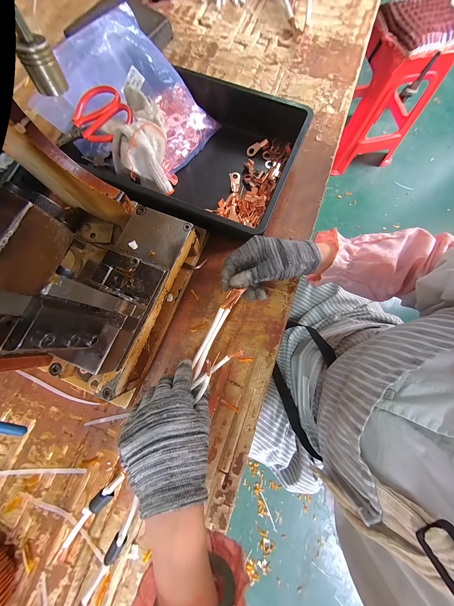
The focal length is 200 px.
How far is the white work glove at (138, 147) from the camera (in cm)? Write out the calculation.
Edge pixels: (130, 85), (144, 186)
Physical span parallel to the image plane ≈ 16.3 cm
Span in the image = √((144 - 130)² + (186 - 85)²) = 102 px
Distance = focal length · physical span / span in the image = 200 · 16.3 / 102 = 32.0 cm
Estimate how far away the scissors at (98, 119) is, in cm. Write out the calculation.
Edge pixels: (59, 148), (117, 91)
Physical span parallel to the image plane ≈ 13.1 cm
Span in the image = √((117 - 59)² + (148 - 91)²) = 81 px
Distance = focal length · physical span / span in the image = 200 · 13.1 / 81 = 32.3 cm
